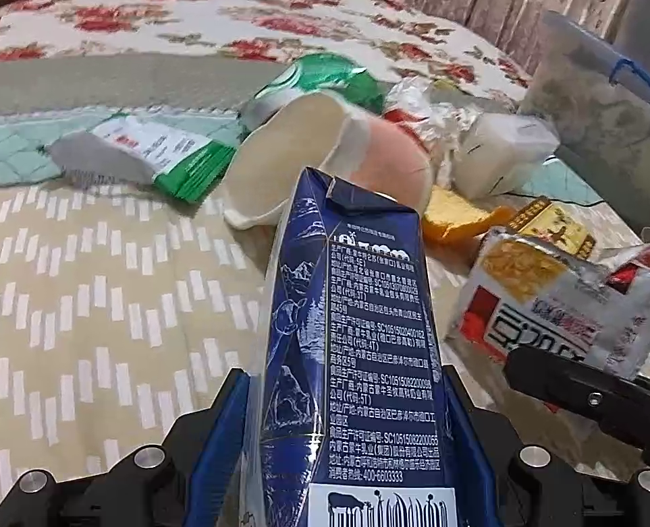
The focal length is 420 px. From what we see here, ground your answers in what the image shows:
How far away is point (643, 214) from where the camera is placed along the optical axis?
0.524 metres

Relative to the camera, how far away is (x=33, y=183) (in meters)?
0.177

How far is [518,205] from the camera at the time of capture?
32.1 centimetres

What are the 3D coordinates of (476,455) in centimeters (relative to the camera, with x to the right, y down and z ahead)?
(3.2, 4.0, 7.6)

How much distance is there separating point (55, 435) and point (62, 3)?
1.082 m

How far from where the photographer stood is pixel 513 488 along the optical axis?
6.6cm

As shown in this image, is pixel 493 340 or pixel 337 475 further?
pixel 493 340

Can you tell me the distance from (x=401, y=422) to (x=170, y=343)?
95mm

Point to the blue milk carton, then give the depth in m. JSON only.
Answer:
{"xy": [355, 364], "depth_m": 0.090}

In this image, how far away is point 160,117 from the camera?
0.259 metres

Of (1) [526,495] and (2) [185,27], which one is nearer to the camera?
(1) [526,495]

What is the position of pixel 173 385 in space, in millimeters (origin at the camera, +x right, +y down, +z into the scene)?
(-53, 42, 132)

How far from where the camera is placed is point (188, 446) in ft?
0.255

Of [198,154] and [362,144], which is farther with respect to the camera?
[198,154]

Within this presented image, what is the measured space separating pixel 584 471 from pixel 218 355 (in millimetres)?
174

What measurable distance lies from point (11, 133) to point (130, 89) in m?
0.109

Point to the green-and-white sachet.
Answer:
(145, 149)

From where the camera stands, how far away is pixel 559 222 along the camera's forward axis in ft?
0.870

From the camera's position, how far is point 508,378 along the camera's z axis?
0.473 ft
